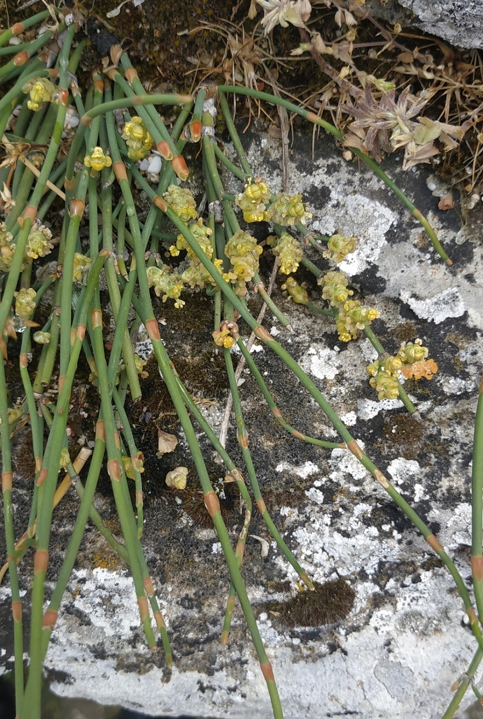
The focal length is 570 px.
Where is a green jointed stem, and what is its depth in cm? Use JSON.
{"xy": [191, 436], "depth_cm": 9.4}
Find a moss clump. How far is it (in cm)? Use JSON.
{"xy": [317, 605], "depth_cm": 12.0}
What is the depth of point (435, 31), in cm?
10.8
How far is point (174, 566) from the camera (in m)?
0.123
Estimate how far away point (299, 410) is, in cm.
12.4
